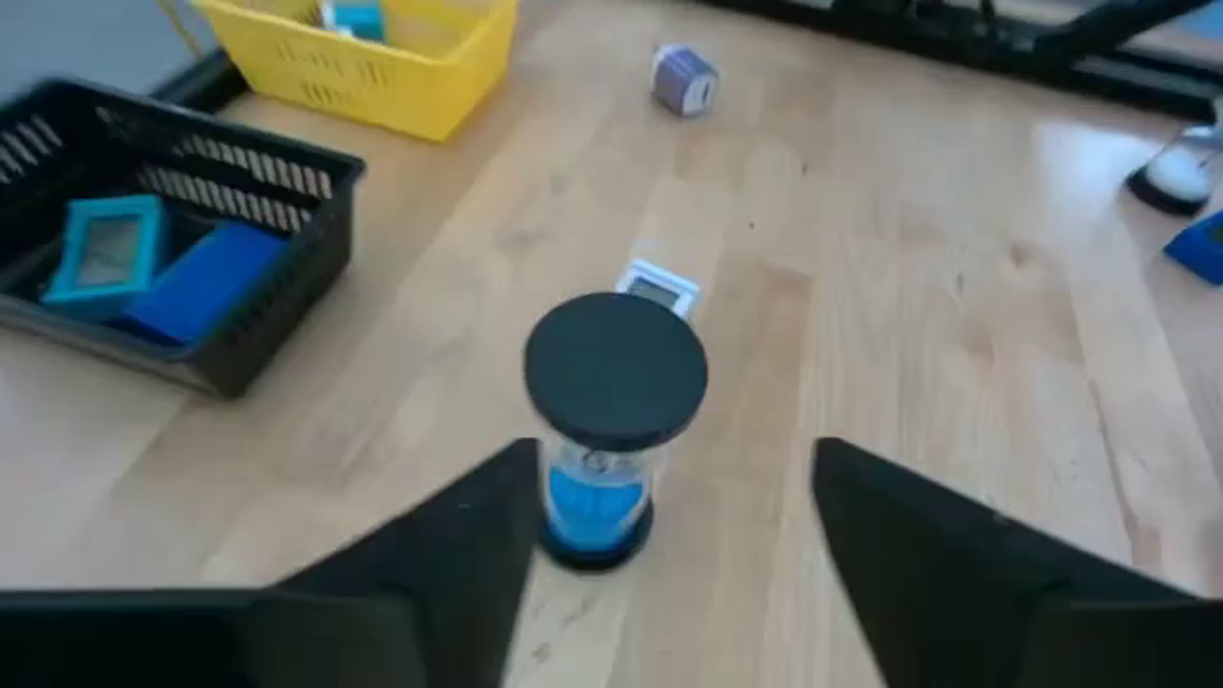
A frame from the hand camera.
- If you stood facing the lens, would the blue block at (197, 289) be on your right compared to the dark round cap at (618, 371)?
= yes
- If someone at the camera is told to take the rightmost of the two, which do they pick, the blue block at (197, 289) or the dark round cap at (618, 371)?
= the dark round cap
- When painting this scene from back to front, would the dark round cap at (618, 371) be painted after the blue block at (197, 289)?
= yes
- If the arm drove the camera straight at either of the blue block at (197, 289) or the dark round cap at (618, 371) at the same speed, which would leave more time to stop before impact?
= the blue block
